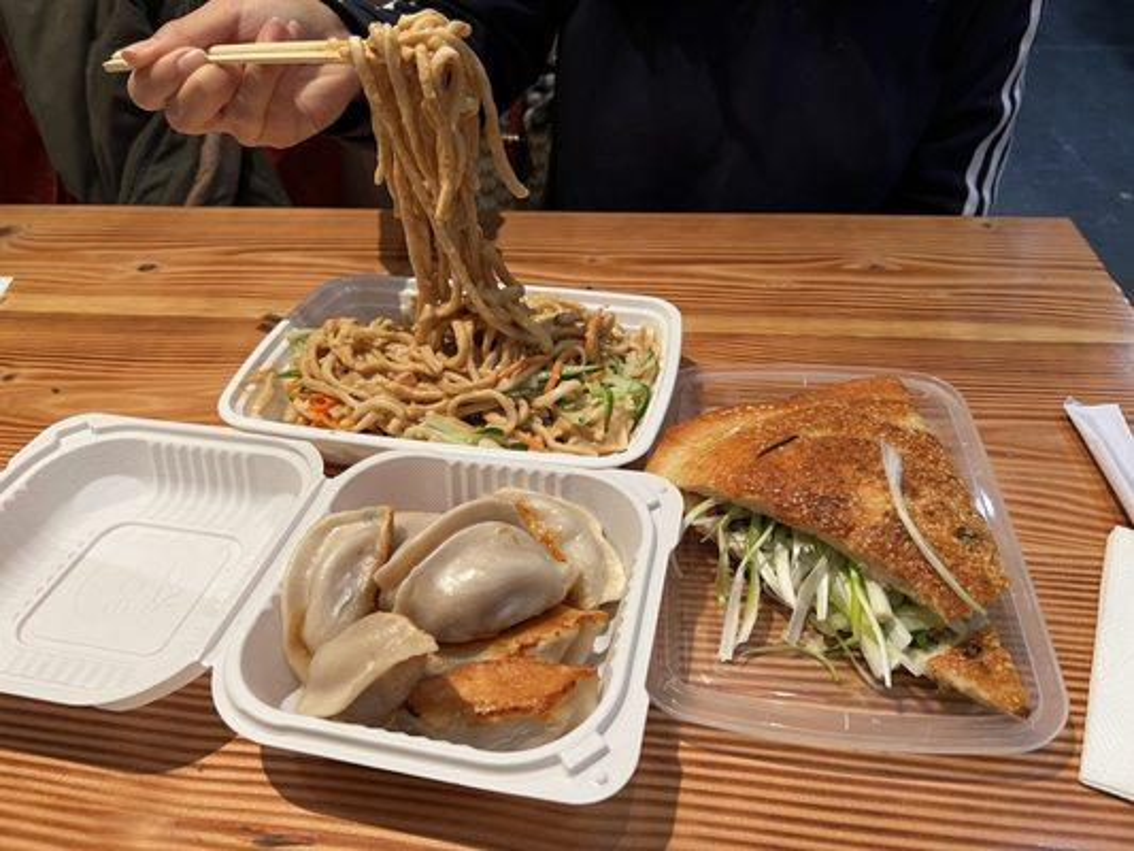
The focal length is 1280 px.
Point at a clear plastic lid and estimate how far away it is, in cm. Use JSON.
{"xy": [803, 681], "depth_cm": 48.5}
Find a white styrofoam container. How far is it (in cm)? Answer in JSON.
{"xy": [396, 305], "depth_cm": 69.4}
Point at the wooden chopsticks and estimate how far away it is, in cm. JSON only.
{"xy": [262, 54], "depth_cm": 59.6}
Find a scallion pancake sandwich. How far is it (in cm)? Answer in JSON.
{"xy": [849, 535], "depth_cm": 49.9}
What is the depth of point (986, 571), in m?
0.487
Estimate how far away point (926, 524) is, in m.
0.501
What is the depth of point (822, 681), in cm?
48.4
